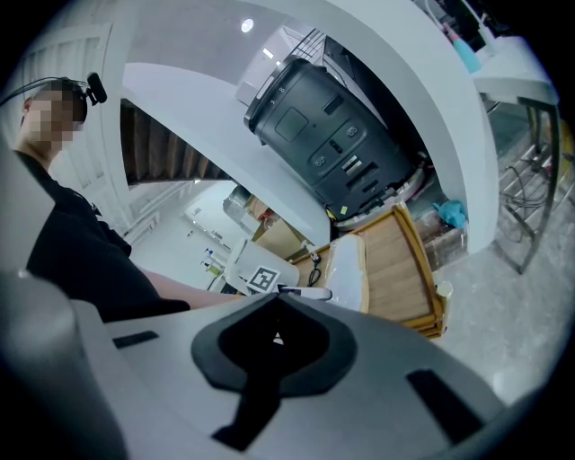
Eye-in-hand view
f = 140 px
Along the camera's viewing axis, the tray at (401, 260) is 0.234 m out.
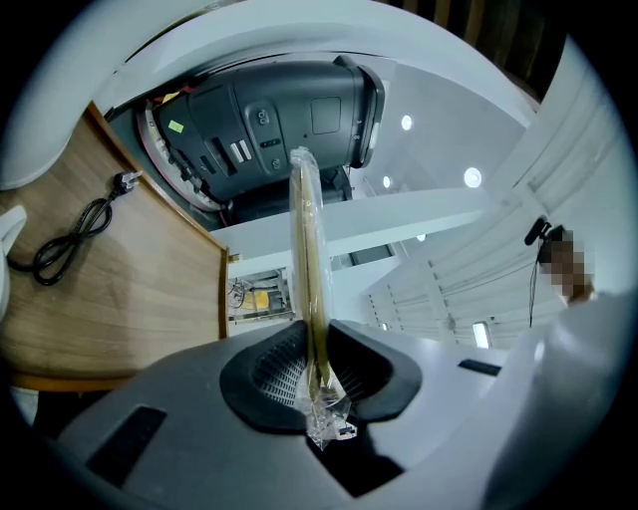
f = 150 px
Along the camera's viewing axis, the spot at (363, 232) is 0.740 m out.
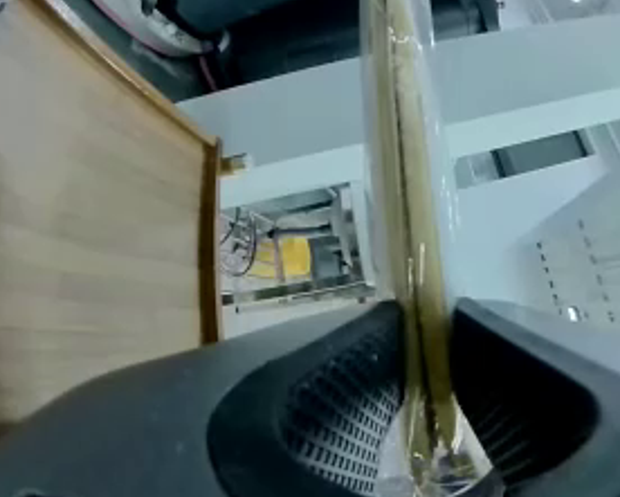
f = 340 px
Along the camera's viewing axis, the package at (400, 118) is 0.100 m out.
